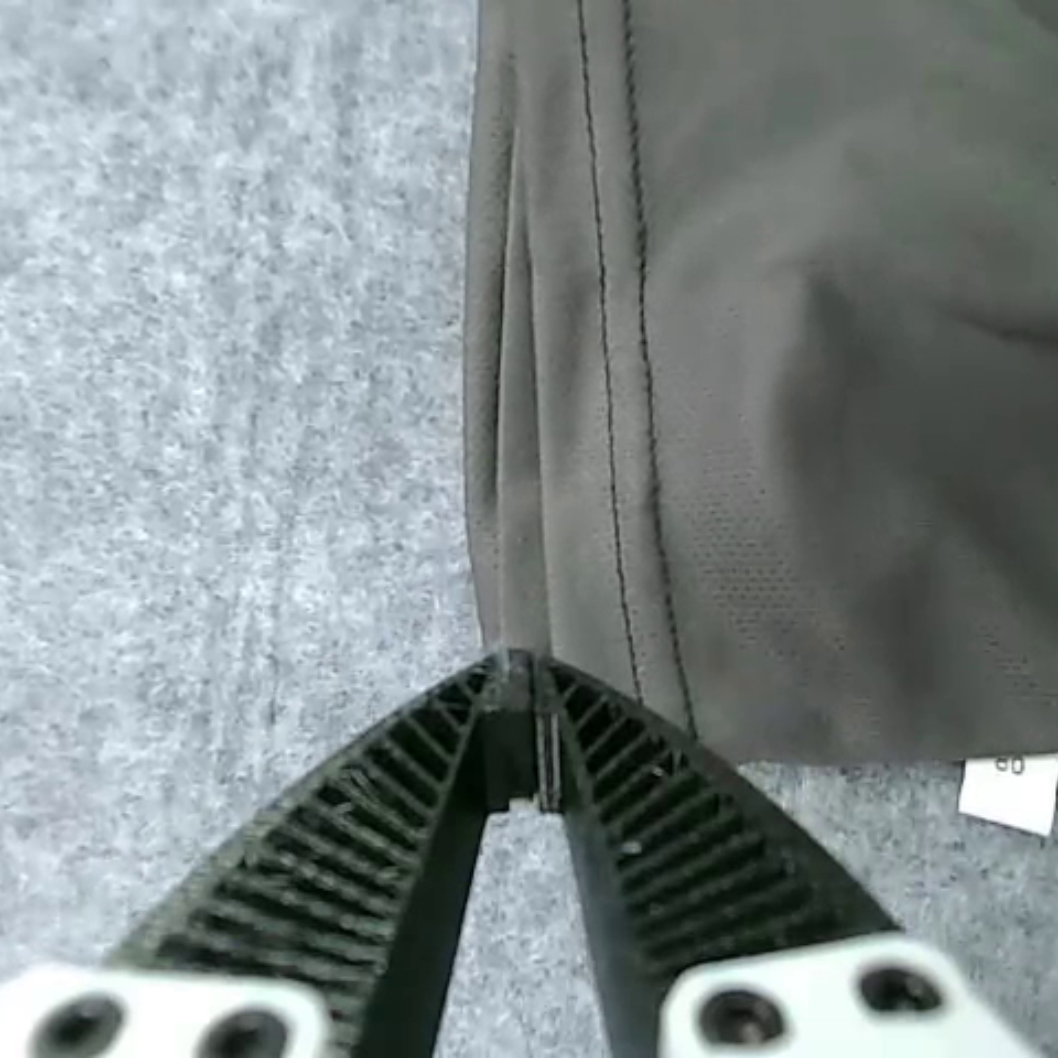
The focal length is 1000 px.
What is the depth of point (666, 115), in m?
0.155
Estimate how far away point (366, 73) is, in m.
0.160
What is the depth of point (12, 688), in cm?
17.5
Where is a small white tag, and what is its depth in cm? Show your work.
Pixel: (1012, 790)
Edge pixels: (964, 777), (1057, 796)
Apparent size = sqrt((1057 - 964)^2 + (796 - 777)^2) = 95 px
Real size ≈ 1.5 cm
Distance from the camera = focal length * real size / apparent size = 1000 * 1.5 / 95 = 15.8 cm
